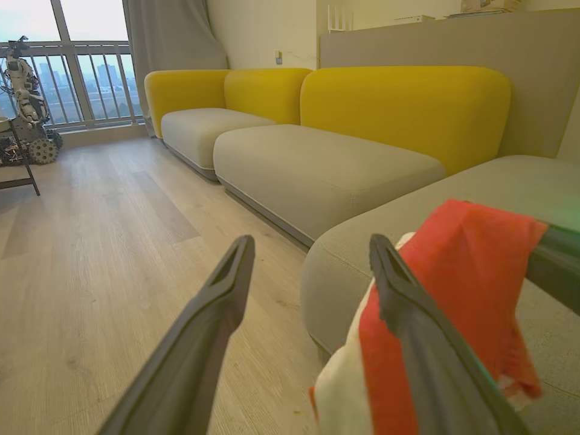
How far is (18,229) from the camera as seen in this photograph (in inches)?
58.97

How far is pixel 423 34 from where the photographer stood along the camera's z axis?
1.348 m

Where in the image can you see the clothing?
(478, 277)

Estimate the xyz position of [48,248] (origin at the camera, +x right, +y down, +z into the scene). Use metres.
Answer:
(-1.031, 0.130, 1.330)

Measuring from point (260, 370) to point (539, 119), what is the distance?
1348mm

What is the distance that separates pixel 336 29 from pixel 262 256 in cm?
180.4

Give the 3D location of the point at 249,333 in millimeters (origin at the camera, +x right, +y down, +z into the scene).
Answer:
(-113, 323, 847)

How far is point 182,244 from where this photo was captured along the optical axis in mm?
1302

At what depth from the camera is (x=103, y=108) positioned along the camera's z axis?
10.806ft

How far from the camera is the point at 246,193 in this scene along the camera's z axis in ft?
4.829

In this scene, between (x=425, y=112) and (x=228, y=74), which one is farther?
(x=228, y=74)

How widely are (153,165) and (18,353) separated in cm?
174.4

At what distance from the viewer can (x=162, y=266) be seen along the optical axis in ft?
3.818

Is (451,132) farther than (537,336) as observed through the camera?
Yes

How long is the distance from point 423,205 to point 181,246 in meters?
0.993

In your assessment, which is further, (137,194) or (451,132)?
(137,194)

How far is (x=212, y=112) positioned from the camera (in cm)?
224.3

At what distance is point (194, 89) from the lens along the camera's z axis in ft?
8.696
